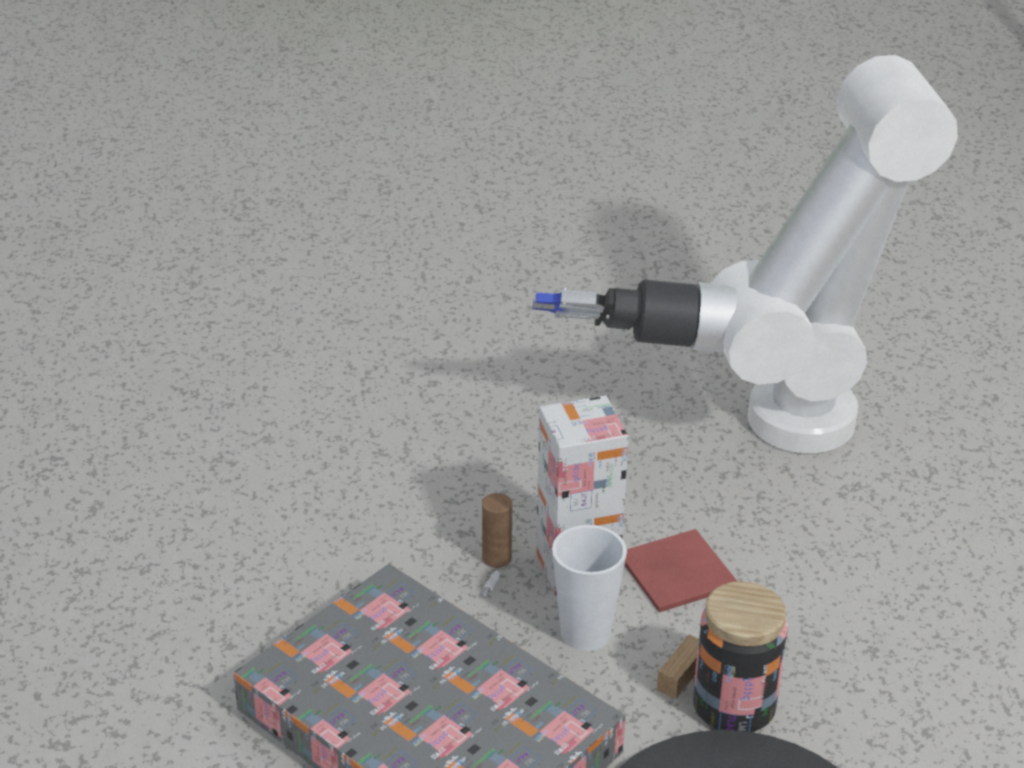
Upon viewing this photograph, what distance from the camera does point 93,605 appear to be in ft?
5.793

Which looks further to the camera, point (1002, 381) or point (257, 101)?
point (257, 101)

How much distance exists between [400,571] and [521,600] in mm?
132

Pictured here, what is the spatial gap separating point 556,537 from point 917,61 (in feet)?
4.576

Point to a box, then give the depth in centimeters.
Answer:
(419, 690), 160.4 centimeters

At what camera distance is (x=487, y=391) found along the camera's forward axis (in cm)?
206.6

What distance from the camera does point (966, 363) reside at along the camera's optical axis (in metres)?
2.120

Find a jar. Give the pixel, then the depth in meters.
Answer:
(740, 657), 1.566 meters

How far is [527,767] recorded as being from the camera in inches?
60.26

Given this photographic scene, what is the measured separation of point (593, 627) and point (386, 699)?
226 mm

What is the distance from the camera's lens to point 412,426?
2010mm

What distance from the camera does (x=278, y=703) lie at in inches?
62.59

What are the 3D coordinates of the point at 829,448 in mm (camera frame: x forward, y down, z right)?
(1972, 73, 360)

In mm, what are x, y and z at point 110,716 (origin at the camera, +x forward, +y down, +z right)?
(1644, 314, -380)

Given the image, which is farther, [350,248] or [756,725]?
[350,248]

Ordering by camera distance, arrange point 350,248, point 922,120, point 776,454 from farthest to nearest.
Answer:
1. point 350,248
2. point 776,454
3. point 922,120

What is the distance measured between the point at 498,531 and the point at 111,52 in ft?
4.522

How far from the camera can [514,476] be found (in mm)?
1938

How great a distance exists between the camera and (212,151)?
2.537 metres
